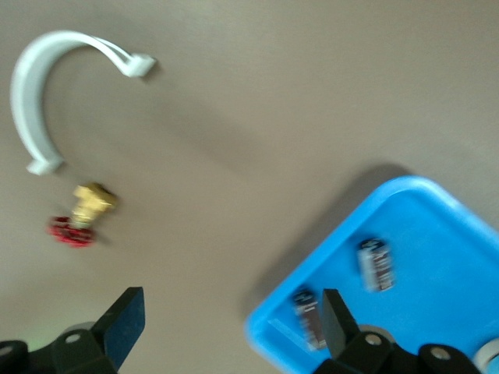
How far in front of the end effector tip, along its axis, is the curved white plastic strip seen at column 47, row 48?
17.0 cm
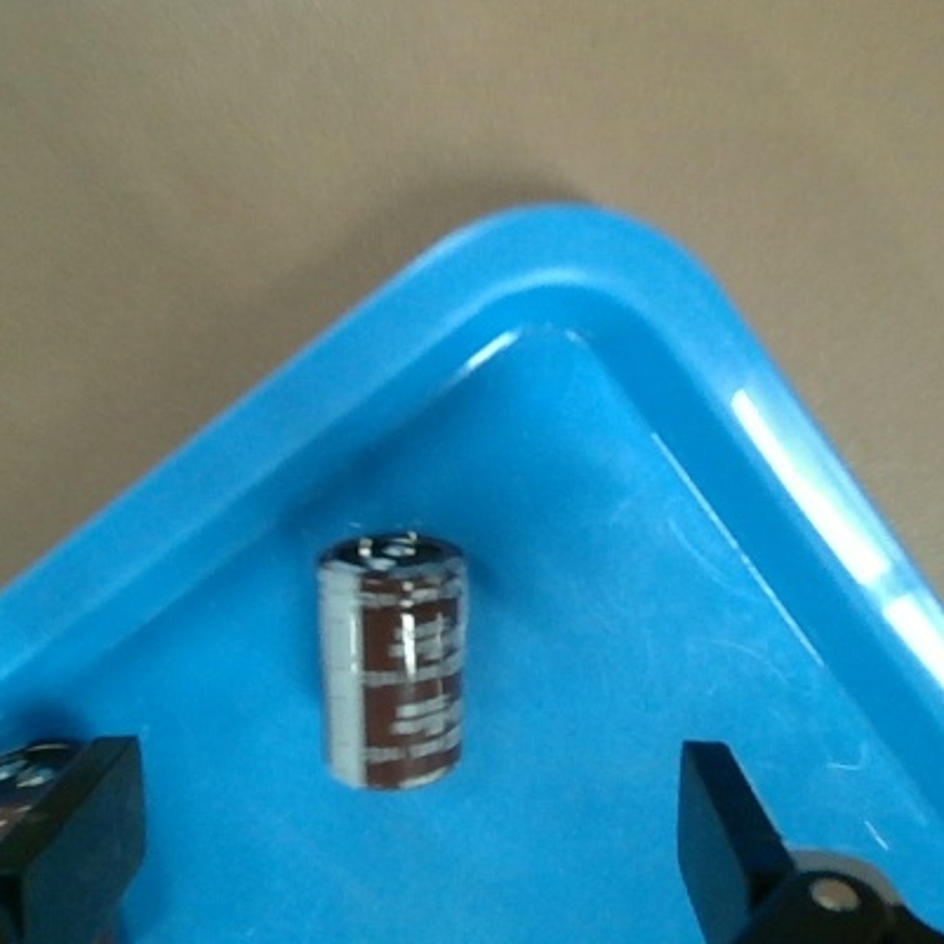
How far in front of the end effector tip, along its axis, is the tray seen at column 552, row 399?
3.7 cm
